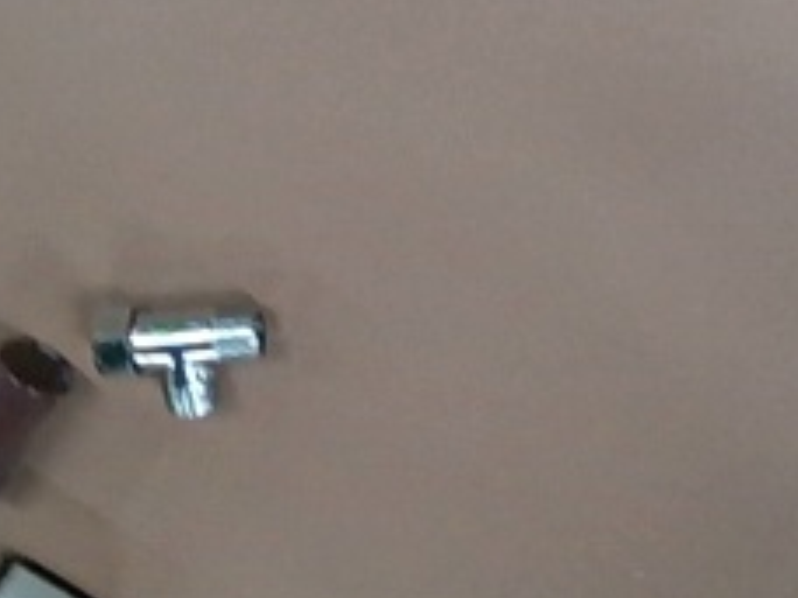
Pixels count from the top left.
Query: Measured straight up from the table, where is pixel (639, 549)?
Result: 0.000 metres
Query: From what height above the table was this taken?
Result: 0.454 metres
